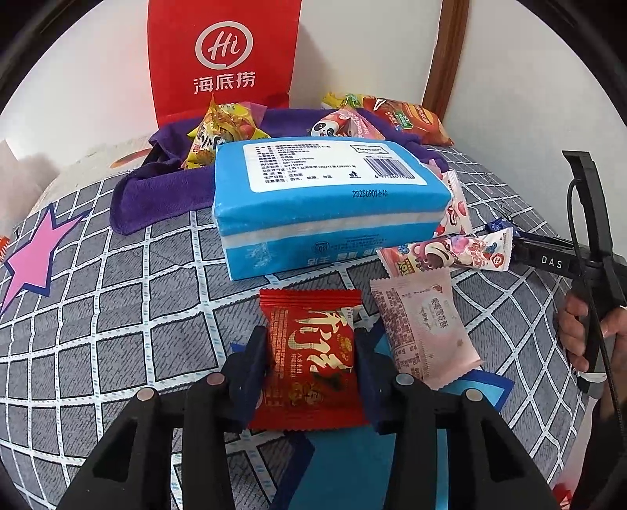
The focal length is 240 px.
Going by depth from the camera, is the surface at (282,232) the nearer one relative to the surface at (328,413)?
No
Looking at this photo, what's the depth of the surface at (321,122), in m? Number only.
0.225
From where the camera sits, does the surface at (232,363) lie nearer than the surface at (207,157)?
Yes
